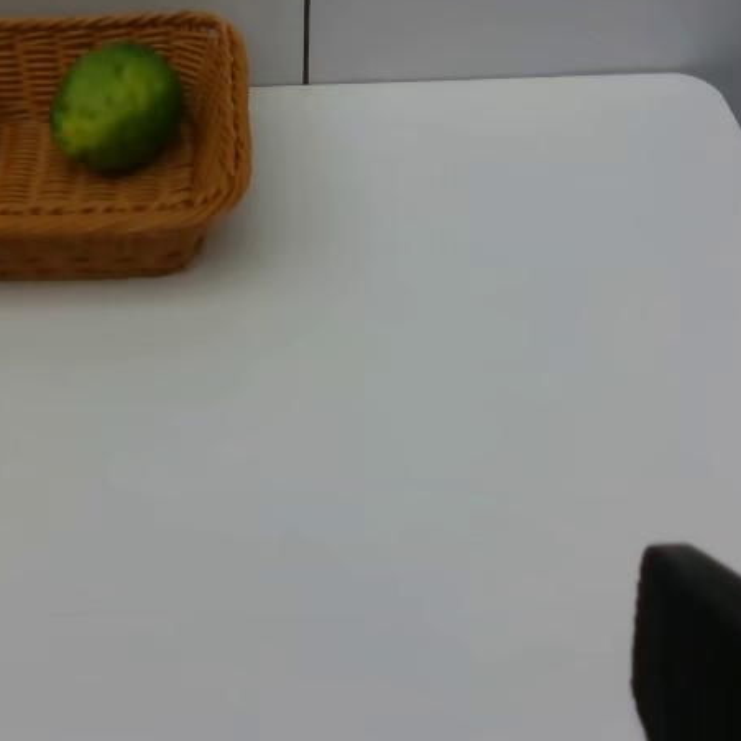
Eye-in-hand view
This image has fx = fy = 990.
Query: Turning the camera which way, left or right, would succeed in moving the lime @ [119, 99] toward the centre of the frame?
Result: left
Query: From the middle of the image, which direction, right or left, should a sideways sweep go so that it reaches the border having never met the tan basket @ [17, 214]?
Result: right
